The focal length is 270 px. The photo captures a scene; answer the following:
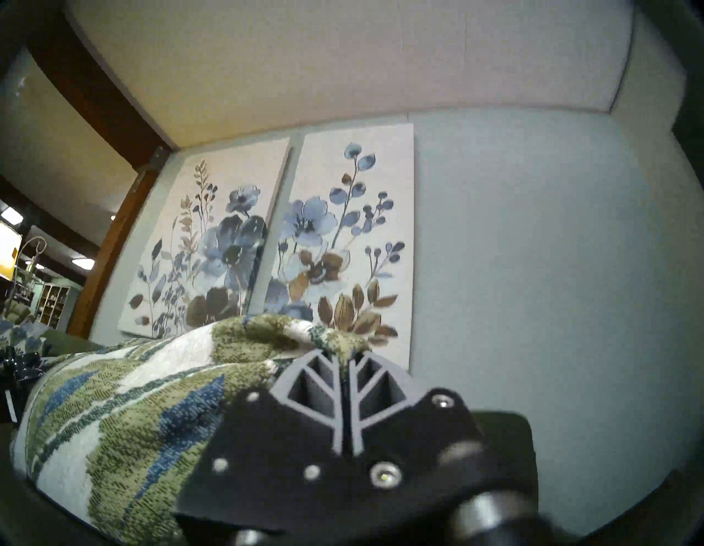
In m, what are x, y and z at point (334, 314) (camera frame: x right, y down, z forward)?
(-0.054, 0.177, 1.035)

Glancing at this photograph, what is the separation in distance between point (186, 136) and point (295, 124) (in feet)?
2.847

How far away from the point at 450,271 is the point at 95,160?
3116 millimetres

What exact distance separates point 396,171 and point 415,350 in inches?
31.98

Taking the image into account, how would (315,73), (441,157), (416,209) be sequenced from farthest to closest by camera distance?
(315,73)
(441,157)
(416,209)

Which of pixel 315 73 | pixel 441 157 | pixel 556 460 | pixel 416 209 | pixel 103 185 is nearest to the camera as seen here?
pixel 556 460

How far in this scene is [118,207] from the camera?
275.7 centimetres

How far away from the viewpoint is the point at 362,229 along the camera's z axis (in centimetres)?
116.1

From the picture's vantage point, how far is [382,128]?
1.381 m

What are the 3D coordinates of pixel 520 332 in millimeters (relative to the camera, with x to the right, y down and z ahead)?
(607, 222, 882)

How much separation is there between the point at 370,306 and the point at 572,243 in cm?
85.5

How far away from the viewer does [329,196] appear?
127.6 cm

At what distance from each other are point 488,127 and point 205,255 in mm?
1607

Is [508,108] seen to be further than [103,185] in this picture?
No

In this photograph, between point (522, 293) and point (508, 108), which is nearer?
point (522, 293)

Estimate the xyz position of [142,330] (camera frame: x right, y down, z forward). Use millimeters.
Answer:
(-1041, 312, 1227)

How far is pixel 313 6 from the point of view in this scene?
1.034 m

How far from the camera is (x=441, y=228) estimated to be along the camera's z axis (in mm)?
1113

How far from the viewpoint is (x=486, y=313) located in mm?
936

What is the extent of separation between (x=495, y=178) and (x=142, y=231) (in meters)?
2.067

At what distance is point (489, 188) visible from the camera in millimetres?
1142

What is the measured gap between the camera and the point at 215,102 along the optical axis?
61.06 inches

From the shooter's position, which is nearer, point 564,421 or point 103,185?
point 564,421
